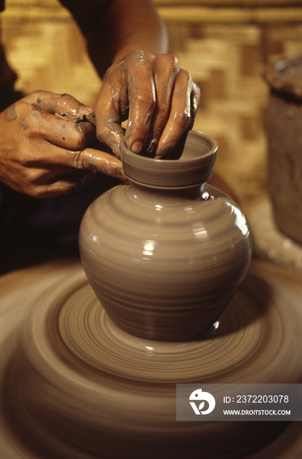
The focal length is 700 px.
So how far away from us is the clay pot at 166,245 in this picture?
around 57.2 cm
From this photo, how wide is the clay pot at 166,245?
around 14.4 cm
